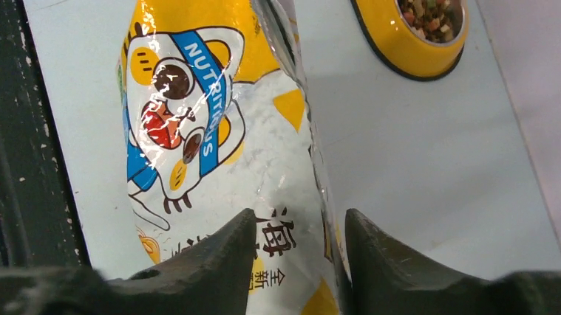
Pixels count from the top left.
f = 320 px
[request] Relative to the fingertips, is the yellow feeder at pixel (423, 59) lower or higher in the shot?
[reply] higher
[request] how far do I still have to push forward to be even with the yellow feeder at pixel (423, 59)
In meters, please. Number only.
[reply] 0.375
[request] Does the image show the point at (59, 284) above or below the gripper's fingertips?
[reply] below
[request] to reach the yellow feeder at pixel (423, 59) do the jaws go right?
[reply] yep
